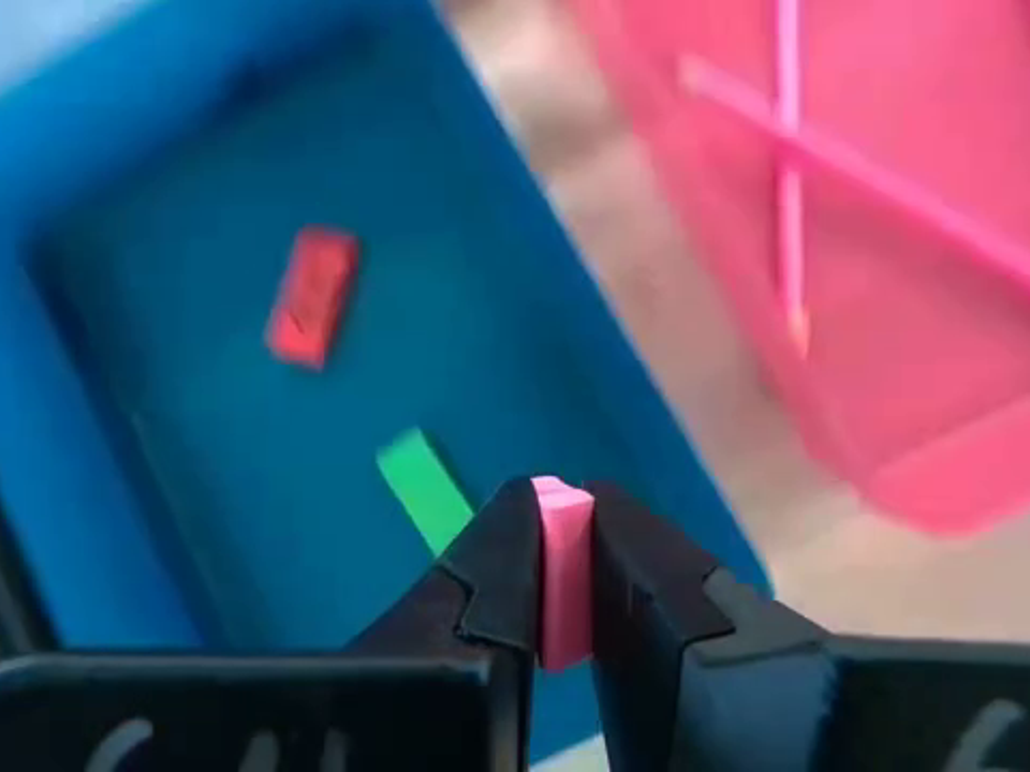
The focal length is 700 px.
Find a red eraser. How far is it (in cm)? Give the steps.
Location: (310, 299)
Endpoints: (291, 364), (334, 231)
Apparent size = sqrt((334 - 291)^2 + (364 - 231)^2) = 140 px
Real size: about 5.2 cm
Distance from the camera = focal length * real size / apparent size = 700 * 5.2 / 140 = 26.0 cm
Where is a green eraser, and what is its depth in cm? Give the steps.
Location: (425, 492)
Endpoints: (404, 504), (449, 475)
Apparent size = sqrt((449 - 404)^2 + (504 - 475)^2) = 54 px
Real size: about 2.0 cm
Distance from the camera = focal length * real size / apparent size = 700 * 2.0 / 54 = 25.9 cm
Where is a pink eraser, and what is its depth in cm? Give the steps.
Location: (558, 562)
Endpoints: (561, 479), (572, 663)
Apparent size = sqrt((572 - 561)^2 + (663 - 479)^2) = 184 px
Real size: about 2.5 cm
Distance from the camera = focal length * real size / apparent size = 700 * 2.5 / 184 = 9.5 cm
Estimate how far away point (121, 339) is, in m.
0.277
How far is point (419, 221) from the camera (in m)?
0.264
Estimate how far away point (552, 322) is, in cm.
25.5
